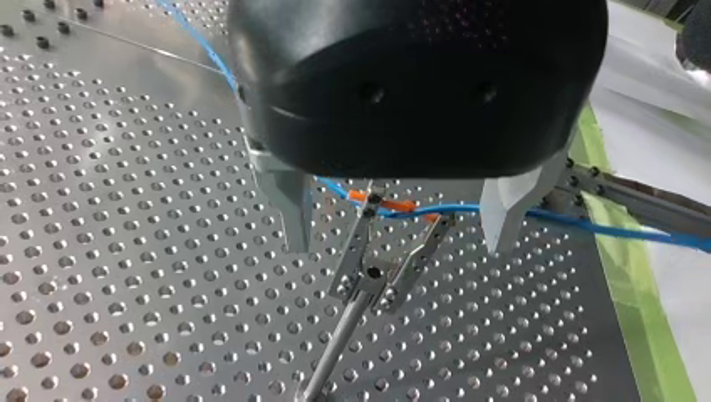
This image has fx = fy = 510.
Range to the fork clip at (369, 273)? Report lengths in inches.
That's 8in.
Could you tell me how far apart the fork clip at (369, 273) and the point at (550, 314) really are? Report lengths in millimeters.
230mm
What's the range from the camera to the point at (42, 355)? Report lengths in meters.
The point at (42, 355) sits about 0.27m away.
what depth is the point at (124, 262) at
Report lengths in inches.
The depth is 12in.
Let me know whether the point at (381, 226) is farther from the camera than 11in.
yes
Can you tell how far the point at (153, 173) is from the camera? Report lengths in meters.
The point at (153, 173) sits about 0.37m away.
